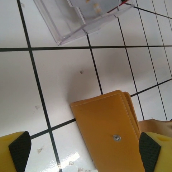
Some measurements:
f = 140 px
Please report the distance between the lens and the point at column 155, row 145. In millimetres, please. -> Approximately 74 mm.
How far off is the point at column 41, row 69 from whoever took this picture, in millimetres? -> Around 174 mm.
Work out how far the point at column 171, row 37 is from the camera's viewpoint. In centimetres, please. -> That's 47.8 cm.
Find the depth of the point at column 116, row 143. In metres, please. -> Its depth is about 0.166 m.
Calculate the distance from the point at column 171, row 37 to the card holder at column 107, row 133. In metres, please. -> It's about 0.461 m.
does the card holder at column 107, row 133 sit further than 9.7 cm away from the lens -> yes
